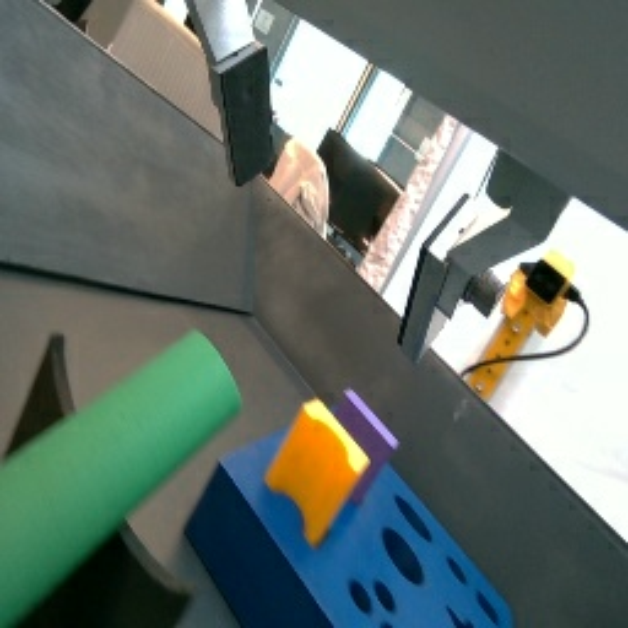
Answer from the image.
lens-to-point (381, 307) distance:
22.7 inches
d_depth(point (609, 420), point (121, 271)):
4.9 inches
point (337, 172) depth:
108.7 inches
